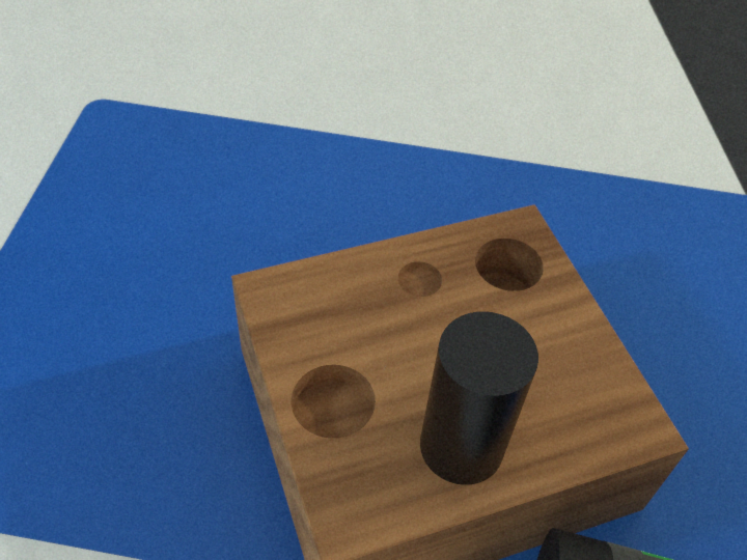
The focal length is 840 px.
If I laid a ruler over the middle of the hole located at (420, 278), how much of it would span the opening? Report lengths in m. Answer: 0.016 metres
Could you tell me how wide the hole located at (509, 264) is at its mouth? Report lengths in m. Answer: 0.025 metres
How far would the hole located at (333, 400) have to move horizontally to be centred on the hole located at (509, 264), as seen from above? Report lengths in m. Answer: 0.085 metres
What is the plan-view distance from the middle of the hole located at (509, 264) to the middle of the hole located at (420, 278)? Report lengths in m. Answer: 0.034 metres
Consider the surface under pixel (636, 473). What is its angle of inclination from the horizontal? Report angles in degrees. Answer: 90°
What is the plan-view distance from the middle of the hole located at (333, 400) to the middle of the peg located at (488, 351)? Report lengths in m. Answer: 0.043 metres
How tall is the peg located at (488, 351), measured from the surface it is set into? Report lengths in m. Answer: 0.052 metres
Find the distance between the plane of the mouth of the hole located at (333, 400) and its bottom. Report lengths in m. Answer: 0.010 metres
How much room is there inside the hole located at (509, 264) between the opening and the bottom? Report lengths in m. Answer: 0.021 metres
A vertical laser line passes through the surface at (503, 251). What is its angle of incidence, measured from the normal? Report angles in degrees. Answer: 90°
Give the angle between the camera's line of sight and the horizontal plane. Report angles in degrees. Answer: 52°
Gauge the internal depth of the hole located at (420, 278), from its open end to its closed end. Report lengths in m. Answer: 0.004 metres
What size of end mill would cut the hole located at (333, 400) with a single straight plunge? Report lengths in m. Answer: 0.027 metres
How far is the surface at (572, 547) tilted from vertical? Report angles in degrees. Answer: 53°
